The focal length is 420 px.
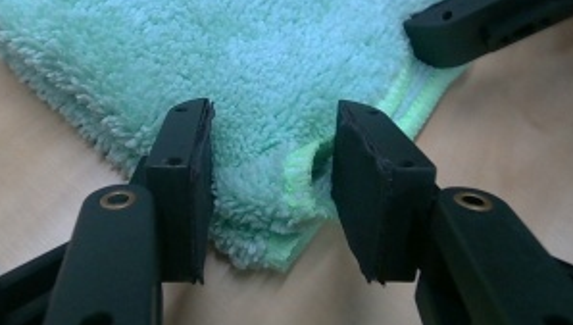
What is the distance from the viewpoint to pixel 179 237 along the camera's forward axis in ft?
0.245

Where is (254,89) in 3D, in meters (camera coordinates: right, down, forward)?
(-0.008, -0.018, 0.100)

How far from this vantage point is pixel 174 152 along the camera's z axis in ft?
0.243

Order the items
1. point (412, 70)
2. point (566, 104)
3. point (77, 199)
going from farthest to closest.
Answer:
point (566, 104) > point (412, 70) > point (77, 199)

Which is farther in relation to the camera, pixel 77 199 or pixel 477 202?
pixel 77 199

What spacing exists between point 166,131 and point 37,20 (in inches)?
1.83

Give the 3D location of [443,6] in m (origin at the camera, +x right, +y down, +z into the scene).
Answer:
(0.045, -0.046, 0.124)

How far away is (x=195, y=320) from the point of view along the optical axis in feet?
0.318

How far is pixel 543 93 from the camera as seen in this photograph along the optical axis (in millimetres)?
154

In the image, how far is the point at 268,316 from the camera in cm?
10.1

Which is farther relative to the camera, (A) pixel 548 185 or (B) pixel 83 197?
(A) pixel 548 185

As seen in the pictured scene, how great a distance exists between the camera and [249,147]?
0.095 metres

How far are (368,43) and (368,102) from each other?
20mm

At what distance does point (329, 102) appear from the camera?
0.346ft

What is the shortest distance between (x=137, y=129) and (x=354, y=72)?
5.8 cm

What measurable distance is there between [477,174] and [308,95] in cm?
6.3

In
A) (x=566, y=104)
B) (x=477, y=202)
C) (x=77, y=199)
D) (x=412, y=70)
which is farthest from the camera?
(x=566, y=104)

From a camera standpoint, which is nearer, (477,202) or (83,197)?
(477,202)

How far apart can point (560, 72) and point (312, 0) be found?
102mm

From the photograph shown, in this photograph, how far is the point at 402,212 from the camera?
76 millimetres

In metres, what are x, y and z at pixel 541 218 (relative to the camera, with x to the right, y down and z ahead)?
(0.074, 0.016, 0.130)

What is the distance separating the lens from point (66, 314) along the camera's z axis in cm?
4.9
